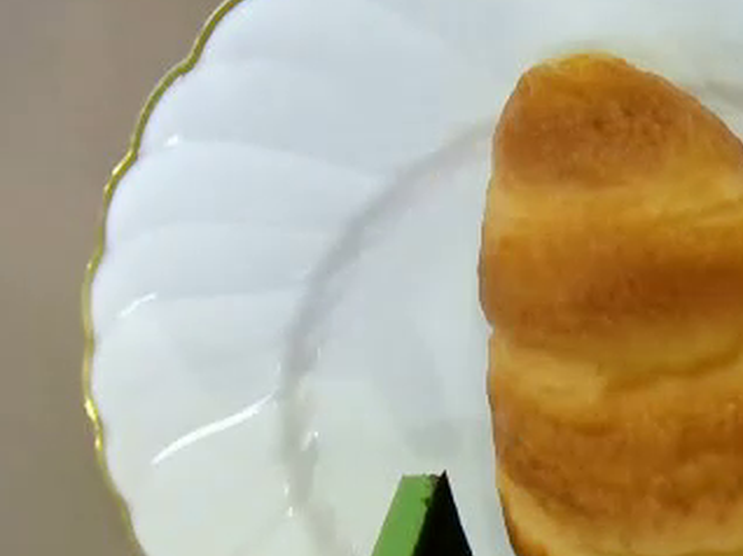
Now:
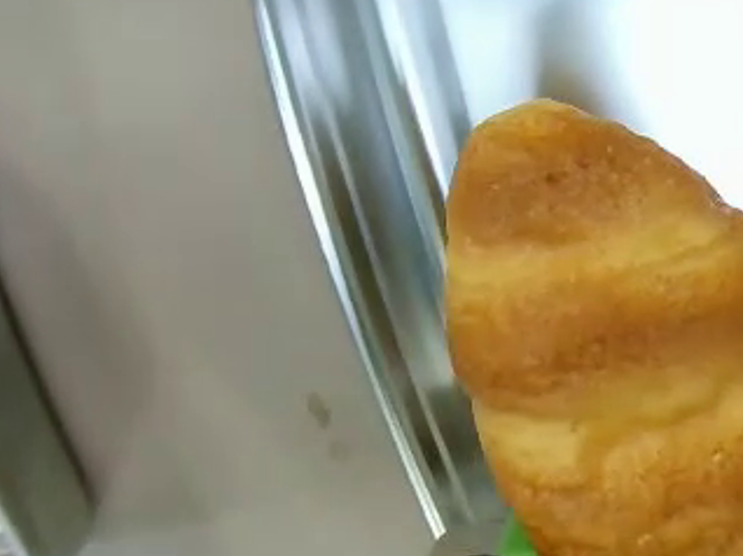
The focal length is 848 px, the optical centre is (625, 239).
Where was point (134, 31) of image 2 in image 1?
out of view
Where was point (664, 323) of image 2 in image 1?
moved
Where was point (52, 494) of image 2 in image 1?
out of view
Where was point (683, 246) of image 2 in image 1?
moved
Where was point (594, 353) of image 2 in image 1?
moved
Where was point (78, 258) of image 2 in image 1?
out of view
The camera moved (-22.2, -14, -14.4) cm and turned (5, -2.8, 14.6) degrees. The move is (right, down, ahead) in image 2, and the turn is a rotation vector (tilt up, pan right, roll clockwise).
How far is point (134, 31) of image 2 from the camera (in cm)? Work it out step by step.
Match in image 1: out of view, so can't triangulate
Depth by eye ≈ 20.2 cm
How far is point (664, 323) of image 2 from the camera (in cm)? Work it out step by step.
Match in image 1: it moved, so can't triangulate
Depth by eye ≈ 10.2 cm
